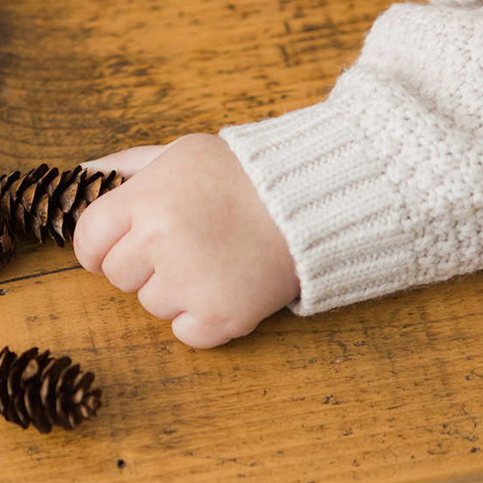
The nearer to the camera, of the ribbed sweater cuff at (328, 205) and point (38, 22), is the ribbed sweater cuff at (328, 205).
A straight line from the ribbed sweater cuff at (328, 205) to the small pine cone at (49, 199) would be 0.089 m long.
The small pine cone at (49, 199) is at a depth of 0.442 m.
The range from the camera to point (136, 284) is 0.432 m.
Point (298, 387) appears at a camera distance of 0.418 m.
